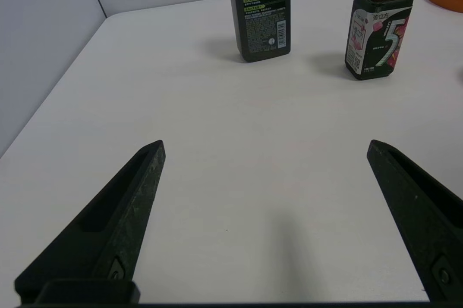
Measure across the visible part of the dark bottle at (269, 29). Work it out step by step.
Actual size ≈ 6.6 cm
Opposite edges: (235, 29), (290, 29)
Size in pixels = 290 - 235 = 55 px
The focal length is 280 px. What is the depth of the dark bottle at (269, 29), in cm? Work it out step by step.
Distance = focal length · actual size / size in pixels = 280 · 6.6 / 55 = 33.6 cm
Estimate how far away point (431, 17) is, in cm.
37.7
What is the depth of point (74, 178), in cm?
24.5
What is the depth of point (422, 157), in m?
0.215
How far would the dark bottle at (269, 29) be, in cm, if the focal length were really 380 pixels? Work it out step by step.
Distance = focal length · actual size / size in pixels = 380 · 6.6 / 55 = 45.6 cm
